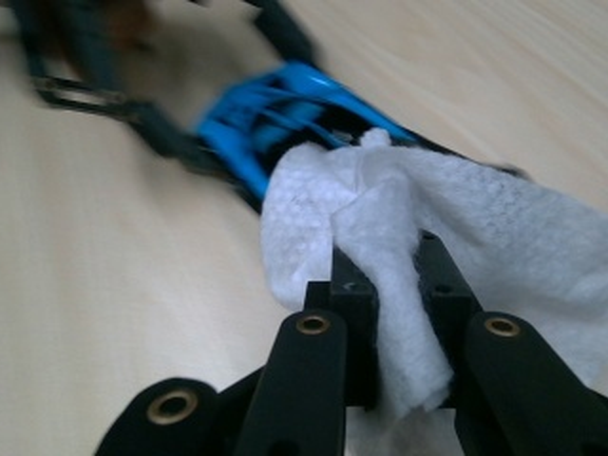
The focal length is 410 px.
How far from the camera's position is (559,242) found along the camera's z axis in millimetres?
105

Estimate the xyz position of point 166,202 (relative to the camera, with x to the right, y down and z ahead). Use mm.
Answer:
(-62, -12, 194)

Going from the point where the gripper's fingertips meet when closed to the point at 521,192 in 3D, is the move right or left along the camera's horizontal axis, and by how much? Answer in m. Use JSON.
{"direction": "right", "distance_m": 0.038}

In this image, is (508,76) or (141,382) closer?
(141,382)

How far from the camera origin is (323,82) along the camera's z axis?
0.183 m

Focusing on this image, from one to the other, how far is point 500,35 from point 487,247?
16.7 cm

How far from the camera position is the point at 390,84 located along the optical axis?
210 mm

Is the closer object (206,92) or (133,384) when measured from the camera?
(133,384)

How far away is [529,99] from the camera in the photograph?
0.620ft

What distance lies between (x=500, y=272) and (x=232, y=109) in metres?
0.134

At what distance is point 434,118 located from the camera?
0.633ft

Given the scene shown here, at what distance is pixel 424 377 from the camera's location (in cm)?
6.9

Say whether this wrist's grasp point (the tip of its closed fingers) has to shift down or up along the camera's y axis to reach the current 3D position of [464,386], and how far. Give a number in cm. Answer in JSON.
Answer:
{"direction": "down", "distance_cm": 1.9}

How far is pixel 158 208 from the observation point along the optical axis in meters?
0.193

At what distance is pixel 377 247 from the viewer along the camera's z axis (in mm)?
89

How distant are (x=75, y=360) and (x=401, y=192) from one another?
0.453ft

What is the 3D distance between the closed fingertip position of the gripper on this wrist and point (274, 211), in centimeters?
3.4

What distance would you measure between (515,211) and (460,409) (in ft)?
0.191

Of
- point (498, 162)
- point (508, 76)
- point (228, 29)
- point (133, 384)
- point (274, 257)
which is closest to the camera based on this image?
point (274, 257)

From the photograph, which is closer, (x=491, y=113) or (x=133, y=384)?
(x=133, y=384)

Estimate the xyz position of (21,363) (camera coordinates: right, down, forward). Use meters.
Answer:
(-0.106, 0.052, 0.166)

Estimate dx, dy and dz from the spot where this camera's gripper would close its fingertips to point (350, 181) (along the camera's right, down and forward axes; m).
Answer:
(-0.005, -0.021, 0.013)

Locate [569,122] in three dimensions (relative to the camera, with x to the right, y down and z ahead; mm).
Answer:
(121, -48, 178)

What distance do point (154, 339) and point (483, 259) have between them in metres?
0.122

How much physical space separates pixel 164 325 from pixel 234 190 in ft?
0.204

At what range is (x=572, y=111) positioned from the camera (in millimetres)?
181

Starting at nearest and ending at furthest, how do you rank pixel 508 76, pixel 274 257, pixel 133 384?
1. pixel 274 257
2. pixel 133 384
3. pixel 508 76
